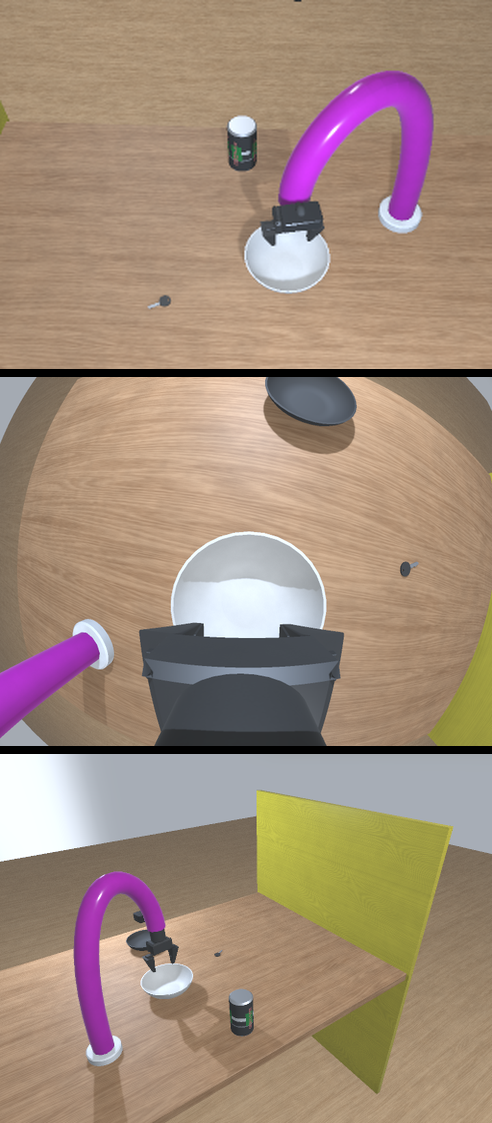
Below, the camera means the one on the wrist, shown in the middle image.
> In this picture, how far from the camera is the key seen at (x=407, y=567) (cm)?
23.7 cm, roughly.
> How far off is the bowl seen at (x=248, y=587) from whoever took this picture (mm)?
Somewhere near 241 mm.
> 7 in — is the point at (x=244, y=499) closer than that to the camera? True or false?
false
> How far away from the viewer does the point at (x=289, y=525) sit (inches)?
Its depth is about 9.5 in.
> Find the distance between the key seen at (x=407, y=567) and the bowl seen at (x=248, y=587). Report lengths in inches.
Roughly 9.9 in.
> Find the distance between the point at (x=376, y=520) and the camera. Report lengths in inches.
9.4 in, roughly.
